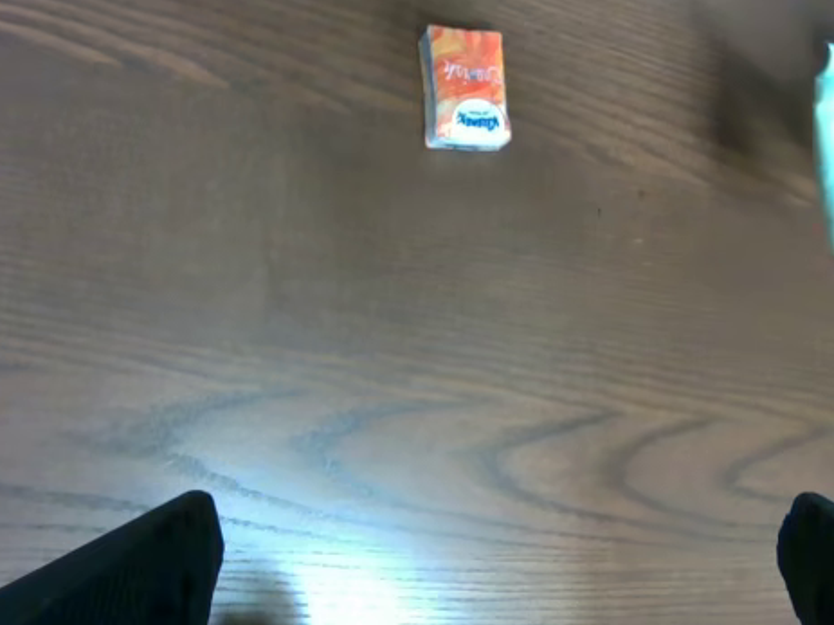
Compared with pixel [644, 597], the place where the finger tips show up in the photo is higher.
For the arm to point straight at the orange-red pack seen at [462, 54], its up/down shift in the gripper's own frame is 5.9cm up.
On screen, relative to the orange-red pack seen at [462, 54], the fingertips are lower.
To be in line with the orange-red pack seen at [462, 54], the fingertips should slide 2.5cm to the left.
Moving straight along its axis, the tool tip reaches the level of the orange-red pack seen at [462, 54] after 33.9cm.
